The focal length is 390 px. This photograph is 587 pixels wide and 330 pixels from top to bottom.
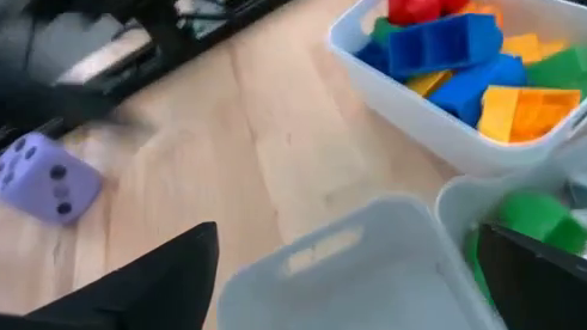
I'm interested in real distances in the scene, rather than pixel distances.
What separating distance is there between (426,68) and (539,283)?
0.692ft

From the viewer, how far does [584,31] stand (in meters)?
0.27

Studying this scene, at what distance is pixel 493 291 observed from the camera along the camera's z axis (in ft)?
0.31

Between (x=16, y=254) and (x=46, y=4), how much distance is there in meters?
0.42

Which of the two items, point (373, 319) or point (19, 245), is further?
point (19, 245)

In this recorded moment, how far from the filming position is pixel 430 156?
12.21 inches

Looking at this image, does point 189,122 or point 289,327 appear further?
point 189,122

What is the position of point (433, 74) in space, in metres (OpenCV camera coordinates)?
(0.097, -0.062, 0.262)

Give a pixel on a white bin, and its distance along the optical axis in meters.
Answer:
[491,65], 0.239 meters

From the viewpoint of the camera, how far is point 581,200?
0.22 meters

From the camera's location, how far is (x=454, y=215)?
216 mm

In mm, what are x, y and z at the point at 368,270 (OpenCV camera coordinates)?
(54, 75, 270)

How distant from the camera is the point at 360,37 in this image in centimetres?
32.5

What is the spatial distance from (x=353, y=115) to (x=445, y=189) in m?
0.18

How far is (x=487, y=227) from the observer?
0.10 metres

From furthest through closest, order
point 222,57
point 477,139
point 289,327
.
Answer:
point 222,57, point 289,327, point 477,139

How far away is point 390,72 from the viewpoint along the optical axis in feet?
0.93

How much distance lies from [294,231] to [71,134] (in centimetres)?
42.0
